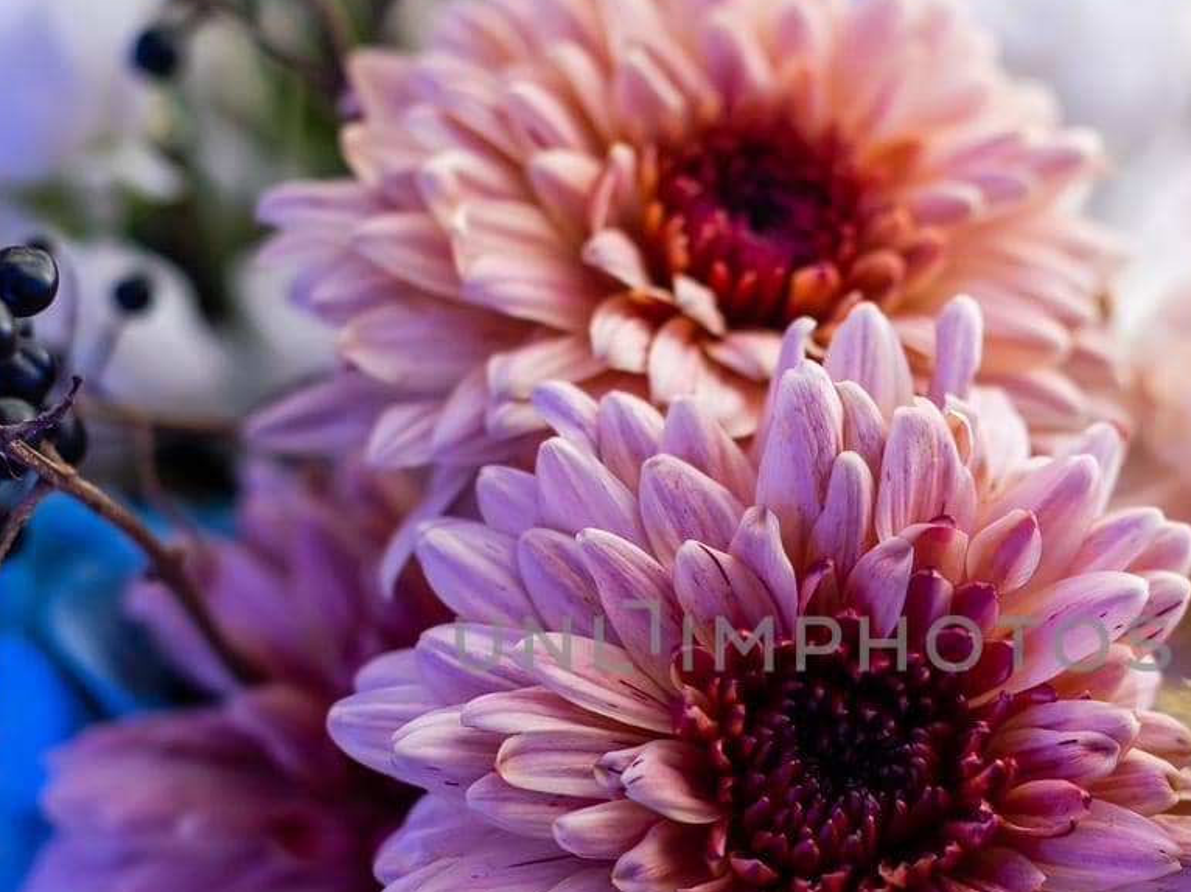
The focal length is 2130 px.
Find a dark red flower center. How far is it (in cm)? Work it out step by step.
Position in the image: (845, 777)
Endpoints: (714, 770), (1002, 788)
Size in pixels = √((1002 - 714)² + (788 - 770)²) = 289 px
Actual size ≈ 2.3 cm
Depth = focal length · actual size / size in pixels = 2130 · 2.3 / 289 = 17.0 cm
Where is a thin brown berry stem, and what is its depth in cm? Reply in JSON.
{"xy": [55, 477], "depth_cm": 16.8}
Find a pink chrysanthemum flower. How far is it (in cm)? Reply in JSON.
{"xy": [810, 780], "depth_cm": 17.3}
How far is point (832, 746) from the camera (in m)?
0.17
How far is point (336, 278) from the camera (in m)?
0.19
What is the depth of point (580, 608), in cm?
16.7
